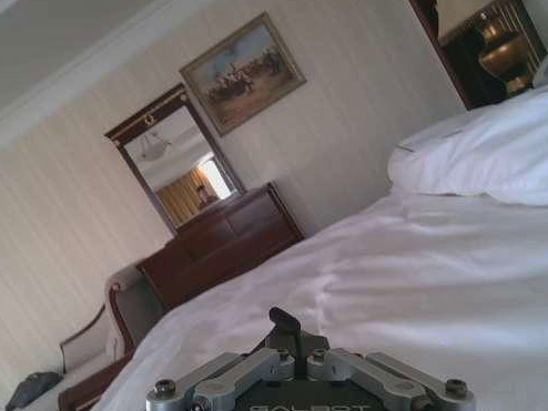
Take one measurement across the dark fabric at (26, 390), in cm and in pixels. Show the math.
Physical size ≈ 45.3 cm
Endpoints: (6, 405), (53, 372)
Size in pixels = √((53 − 6)² + (405 − 372)²) = 57 px
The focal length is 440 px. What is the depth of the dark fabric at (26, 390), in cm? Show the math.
Distance from the camera = focal length × physical size ÷ size in pixels = 440 × 45.3 ÷ 57 = 349.7 cm
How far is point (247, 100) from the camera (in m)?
3.388
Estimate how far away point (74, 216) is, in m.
3.616
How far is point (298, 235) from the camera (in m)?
3.087
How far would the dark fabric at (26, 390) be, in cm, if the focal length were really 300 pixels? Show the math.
Distance from the camera = focal length × physical size ÷ size in pixels = 300 × 45.3 ÷ 57 = 238.4 cm
